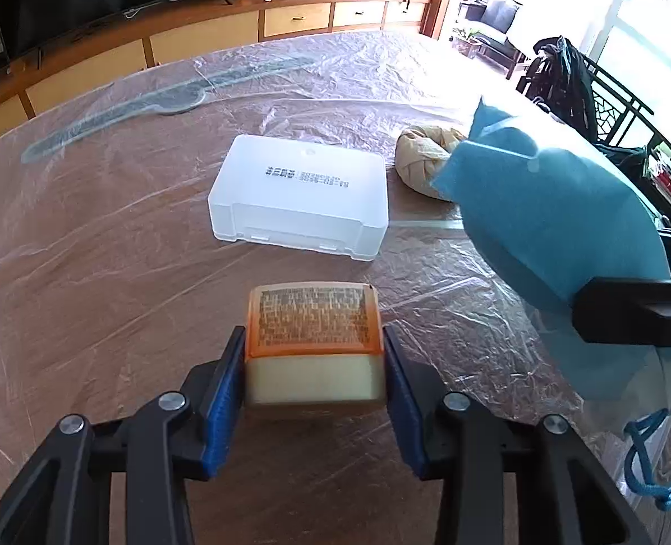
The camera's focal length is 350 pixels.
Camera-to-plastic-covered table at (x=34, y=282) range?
12.6 cm
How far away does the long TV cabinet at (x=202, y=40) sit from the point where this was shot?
120.3 cm
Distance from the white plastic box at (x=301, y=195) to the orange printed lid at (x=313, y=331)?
7.3 cm
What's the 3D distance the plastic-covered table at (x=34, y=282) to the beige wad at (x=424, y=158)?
21.9 cm
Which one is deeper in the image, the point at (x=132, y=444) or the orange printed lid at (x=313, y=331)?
the orange printed lid at (x=313, y=331)
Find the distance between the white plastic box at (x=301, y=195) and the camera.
14.8 cm
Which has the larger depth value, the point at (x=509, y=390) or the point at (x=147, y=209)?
the point at (x=147, y=209)
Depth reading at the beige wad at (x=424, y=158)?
17.5 cm
